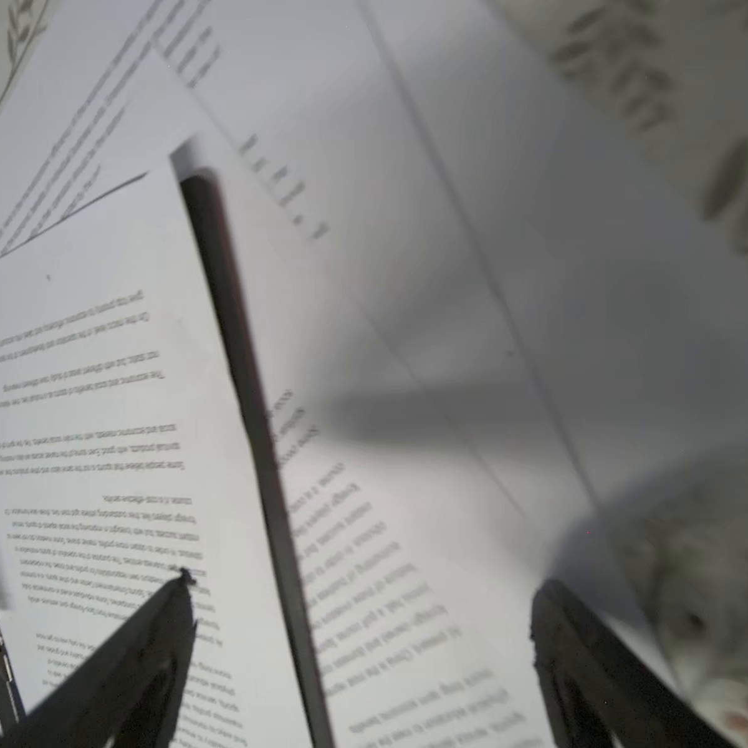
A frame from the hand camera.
Determine the left-right offset of the sheet at pixel [101, 440] from the fingertips.
1. right by 10.4 cm 2. left by 10.4 cm
2. left by 10.4 cm
How far is the sheet at pixel [101, 440] from me, looking through this camera?
1. 8.9 cm 2. 4.7 cm 3. 16.9 cm 4. 32.1 cm
3. 16.9 cm
